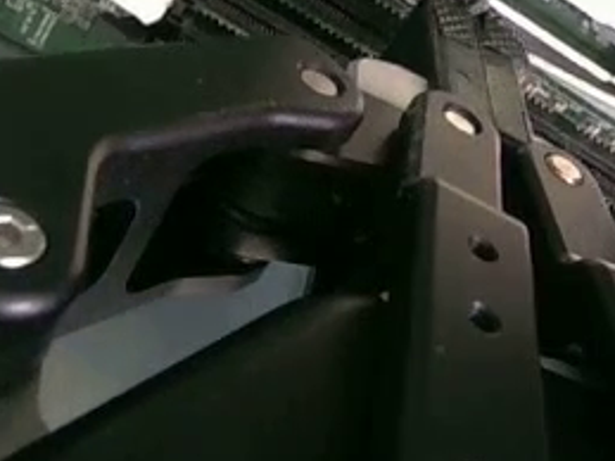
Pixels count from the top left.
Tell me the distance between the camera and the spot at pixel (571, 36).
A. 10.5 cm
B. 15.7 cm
B
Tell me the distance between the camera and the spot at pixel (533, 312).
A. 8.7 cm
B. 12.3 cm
A
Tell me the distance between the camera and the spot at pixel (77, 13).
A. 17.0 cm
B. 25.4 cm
A
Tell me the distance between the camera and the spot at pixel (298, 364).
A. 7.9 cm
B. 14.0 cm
A
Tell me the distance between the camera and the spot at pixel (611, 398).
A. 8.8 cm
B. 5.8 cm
A
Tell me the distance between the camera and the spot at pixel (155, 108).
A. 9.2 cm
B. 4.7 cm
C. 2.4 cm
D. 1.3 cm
A
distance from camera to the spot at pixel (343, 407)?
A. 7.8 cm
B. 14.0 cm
A
